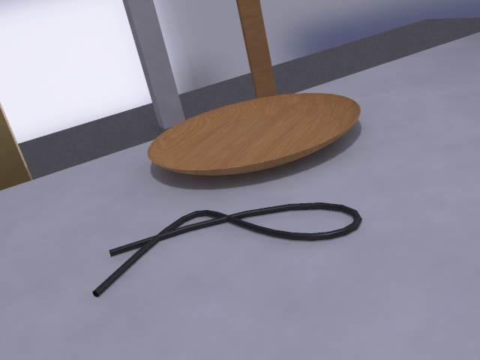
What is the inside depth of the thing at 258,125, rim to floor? 1.6cm
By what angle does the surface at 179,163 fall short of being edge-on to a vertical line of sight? 88 deg
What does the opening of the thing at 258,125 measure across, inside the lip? 23.4cm
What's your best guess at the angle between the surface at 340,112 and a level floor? 29 deg
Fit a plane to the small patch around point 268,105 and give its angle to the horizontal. 32 deg
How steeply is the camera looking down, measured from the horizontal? 23 deg
